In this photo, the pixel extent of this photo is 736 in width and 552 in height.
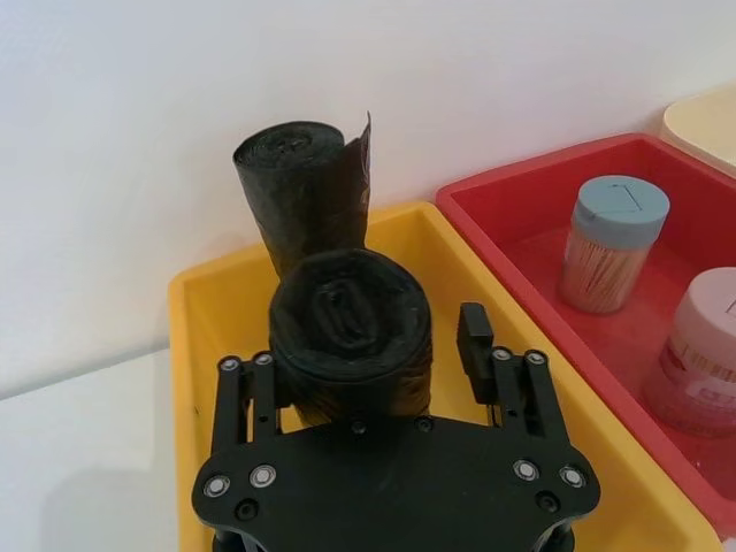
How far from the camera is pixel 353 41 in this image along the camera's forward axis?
0.861ft

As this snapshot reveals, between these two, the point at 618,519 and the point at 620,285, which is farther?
the point at 620,285

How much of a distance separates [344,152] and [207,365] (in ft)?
0.490

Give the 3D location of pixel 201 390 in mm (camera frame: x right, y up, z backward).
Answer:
(-83, -57, -226)

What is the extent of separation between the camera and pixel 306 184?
0.589ft

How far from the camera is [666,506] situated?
159mm

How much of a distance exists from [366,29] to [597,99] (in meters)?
0.210

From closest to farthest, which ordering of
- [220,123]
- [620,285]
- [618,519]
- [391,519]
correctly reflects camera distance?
1. [391,519]
2. [618,519]
3. [220,123]
4. [620,285]

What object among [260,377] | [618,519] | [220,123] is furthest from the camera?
[220,123]

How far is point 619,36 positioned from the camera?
331 mm

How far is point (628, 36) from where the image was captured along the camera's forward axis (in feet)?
1.097

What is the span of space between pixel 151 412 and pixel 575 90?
381 millimetres

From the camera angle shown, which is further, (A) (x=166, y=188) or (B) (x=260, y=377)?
(A) (x=166, y=188)

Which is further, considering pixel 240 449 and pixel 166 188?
pixel 166 188

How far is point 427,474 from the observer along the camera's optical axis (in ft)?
0.342

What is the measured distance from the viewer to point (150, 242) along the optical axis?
0.927ft

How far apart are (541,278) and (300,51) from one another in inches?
9.35

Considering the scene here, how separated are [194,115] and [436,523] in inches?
9.37

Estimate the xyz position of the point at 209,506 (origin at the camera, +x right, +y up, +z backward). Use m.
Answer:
(-0.035, -0.051, -0.100)

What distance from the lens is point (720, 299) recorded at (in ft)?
0.685

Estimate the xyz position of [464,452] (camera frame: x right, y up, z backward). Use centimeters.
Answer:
(2.4, -4.2, -11.0)

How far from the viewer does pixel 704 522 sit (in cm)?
15.5
